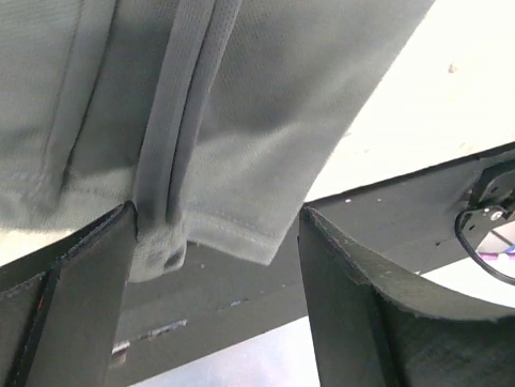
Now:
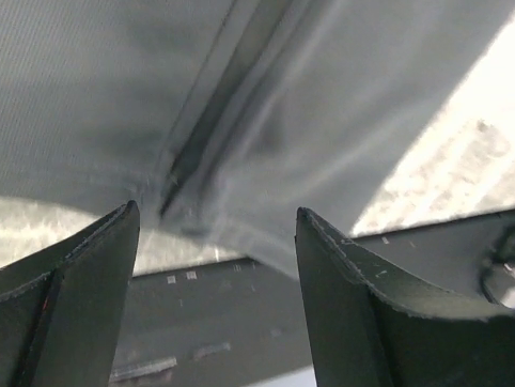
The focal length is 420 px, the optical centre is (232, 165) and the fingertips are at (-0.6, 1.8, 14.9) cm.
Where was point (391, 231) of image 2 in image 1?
[353, 189]
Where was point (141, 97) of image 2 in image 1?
[0, 89]
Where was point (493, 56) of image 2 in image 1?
out of view
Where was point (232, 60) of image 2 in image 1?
[113, 27]
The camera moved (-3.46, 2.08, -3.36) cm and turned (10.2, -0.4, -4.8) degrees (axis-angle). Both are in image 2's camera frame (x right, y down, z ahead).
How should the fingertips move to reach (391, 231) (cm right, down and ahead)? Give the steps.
Match in image 1: (353, 189)
Lens distortion: small
Corrected for the turn = (353, 189) rotated by (-10.2, 0.4, 4.8) degrees = (354, 276)
Disparity in y = 276 − 231 = 45 px
Pixels from centre = 276 − 165 = 111 px
Depth = (focal length × move down − pixels from centre × move ahead) ÷ disparity = (420 × 2.08 − 111 × (-3.36)) ÷ 45 = (873.6 − (-372.96)) ÷ 45 = 1246.56 ÷ 45 = 27.7 cm
Right of the camera = (x − centre x) × depth ÷ focal length = (391 − 232) × 27.7 ÷ 420 = 10.5 cm
Down from the camera = (y − centre y) × depth ÷ focal length = (231 − 165) × 27.7 ÷ 420 = 4.4 cm
Offset = (right, down, depth) − fingertips = (10.5, 4.4, 27.7) − (-0.6, 1.8, 14.9) = (11.1, 2.6, 12.8) cm
Would closing now pinch that exact spot? no
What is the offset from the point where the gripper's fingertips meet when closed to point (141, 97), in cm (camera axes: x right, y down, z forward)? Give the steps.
Match in image 1: (0, 89)
Lens distortion: small
Corrected for the turn = (0, 89) rotated by (-10.2, 0.4, 4.8) degrees = (12, 146)
Disparity in x = 12 − 141 = -129 px
Pixels from centre = 12 − 232 = -220 px
Depth = (focal length × move right − pixels from centre × move ahead) ÷ disparity = (420 × (-3.46) − (-220) × (-3.36)) ÷ (-129) = (-1453.2 − 739.2) ÷ (-129) = -2192.4 ÷ (-129) = 17.0 cm
Right of the camera = (x − centre x) × depth ÷ focal length = (141 − 232) × 17.0 ÷ 420 = -3.7 cm
Down from the camera = (y − centre y) × depth ÷ focal length = (97 − 165) × 17.0 ÷ 420 = -2.8 cm
Offset = (right, down, depth) − fingertips = (-3.7, -2.8, 17.0) − (-0.6, 1.8, 14.9) = (-3.1, -4.6, 2.1) cm
Would closing now pinch that exact spot? no
